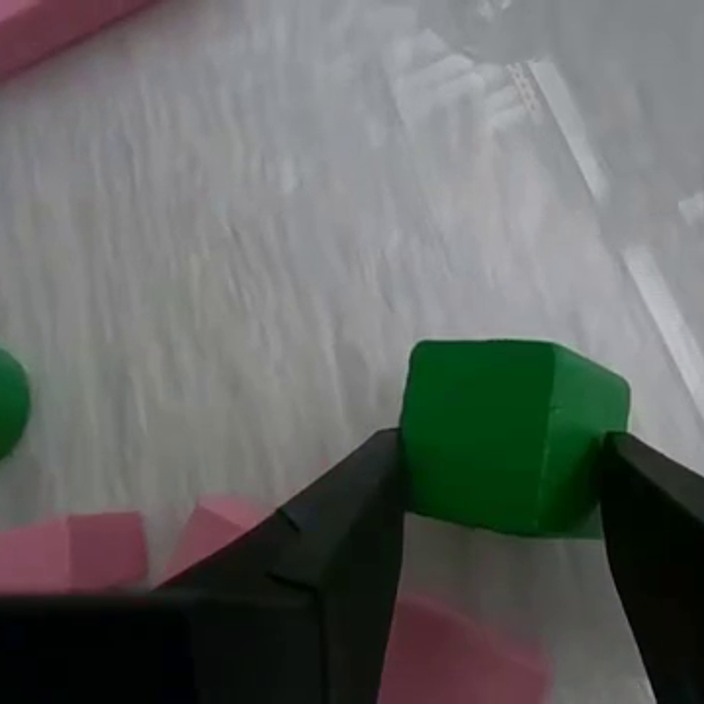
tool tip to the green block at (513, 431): 1.7 centimetres
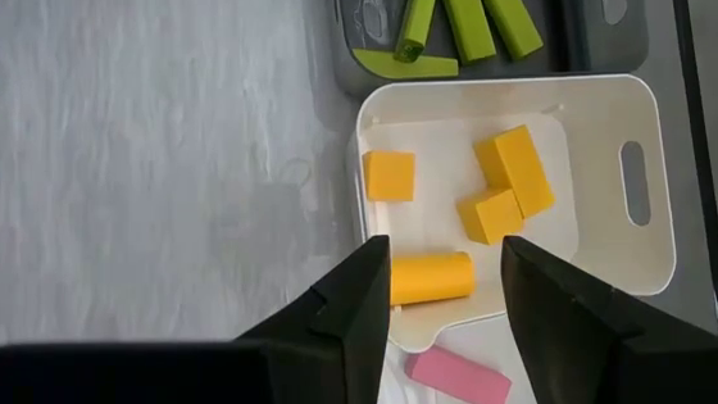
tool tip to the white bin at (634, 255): 23.3 centimetres
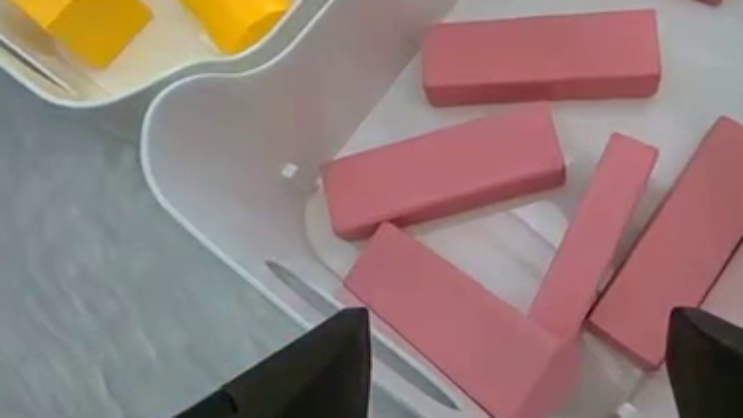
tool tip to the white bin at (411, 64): 14.7 centimetres
